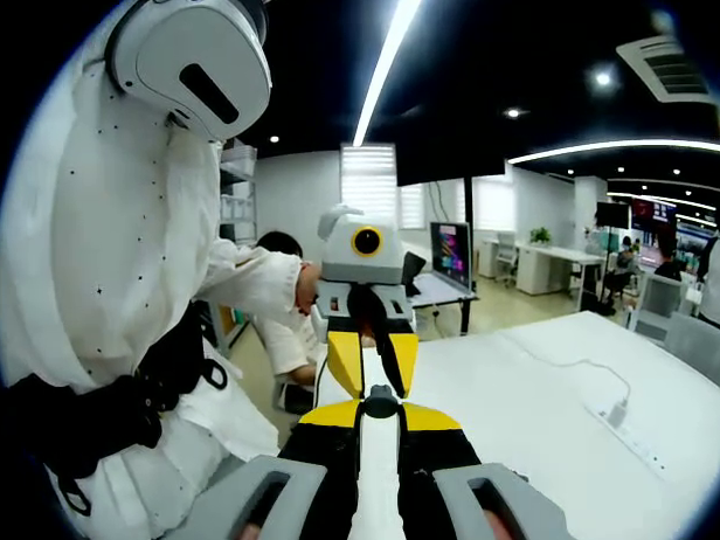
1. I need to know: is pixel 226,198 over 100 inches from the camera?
No.
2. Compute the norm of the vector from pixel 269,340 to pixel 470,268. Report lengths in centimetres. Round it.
72 centimetres.
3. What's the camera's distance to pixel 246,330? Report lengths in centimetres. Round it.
239 centimetres.
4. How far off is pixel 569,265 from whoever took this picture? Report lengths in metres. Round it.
3.11 metres.
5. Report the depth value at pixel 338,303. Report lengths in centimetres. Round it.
21 centimetres.
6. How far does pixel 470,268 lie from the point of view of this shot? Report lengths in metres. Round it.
0.77 metres.
